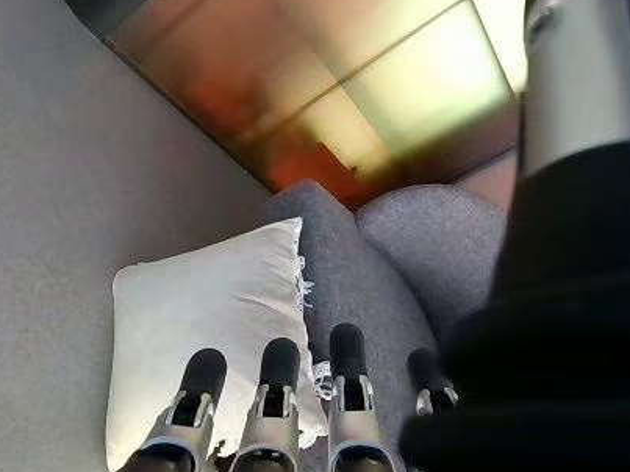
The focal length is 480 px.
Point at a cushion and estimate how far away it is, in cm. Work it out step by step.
Position in the image: (227, 297)
Edge pixels: (114, 356), (305, 333)
Apparent size = sqrt((305 - 114)^2 + (356 - 333)^2) = 192 px
True size: about 34.8 cm
Depth = focal length * true size / apparent size = 480 * 34.8 / 192 = 87.0 cm
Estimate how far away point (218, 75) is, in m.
1.462
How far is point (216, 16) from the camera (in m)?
1.333
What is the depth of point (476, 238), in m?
1.260
